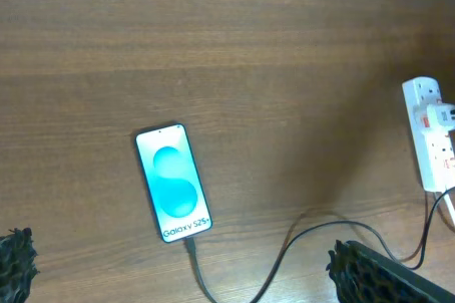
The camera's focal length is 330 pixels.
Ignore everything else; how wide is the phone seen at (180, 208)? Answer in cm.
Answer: 7.4 centimeters.
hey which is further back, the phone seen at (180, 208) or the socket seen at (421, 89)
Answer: The socket.
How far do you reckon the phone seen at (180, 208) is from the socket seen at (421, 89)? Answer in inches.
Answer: 19.5 inches.
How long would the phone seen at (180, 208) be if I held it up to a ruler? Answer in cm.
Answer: 15.7 centimeters.
